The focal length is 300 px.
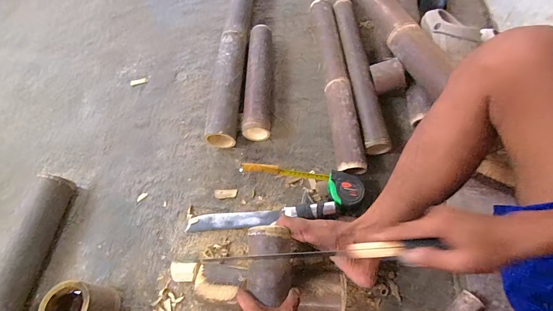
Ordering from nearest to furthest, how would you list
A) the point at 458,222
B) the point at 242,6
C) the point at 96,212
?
the point at 458,222 < the point at 96,212 < the point at 242,6

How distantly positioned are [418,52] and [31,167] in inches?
38.87

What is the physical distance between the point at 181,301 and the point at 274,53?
67.5cm

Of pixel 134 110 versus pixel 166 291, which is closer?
pixel 166 291

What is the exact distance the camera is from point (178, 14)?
0.984 meters

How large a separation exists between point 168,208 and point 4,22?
0.899 meters

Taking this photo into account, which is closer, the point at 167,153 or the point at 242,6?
the point at 167,153

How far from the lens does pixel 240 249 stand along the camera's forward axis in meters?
0.636

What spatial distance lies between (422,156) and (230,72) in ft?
1.644

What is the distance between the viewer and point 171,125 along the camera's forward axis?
0.795 meters

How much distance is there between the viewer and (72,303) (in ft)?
1.812

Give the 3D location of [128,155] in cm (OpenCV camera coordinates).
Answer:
(-37.6, 0.0, 76.0)

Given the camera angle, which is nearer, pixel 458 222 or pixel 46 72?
pixel 458 222

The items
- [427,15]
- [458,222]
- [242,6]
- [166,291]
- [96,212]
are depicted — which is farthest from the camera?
[242,6]

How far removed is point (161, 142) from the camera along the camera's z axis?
0.771m

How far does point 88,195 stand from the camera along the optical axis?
0.716 metres

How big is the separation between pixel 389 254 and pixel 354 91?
1.498ft

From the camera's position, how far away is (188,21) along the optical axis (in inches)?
37.95

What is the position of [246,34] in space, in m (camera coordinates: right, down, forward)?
(-0.085, -0.341, 0.845)

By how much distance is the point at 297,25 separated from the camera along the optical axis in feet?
3.024

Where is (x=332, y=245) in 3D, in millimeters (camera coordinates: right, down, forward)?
(103, 167, 551)

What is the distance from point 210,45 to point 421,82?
0.599 metres

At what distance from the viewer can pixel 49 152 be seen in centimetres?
77.9
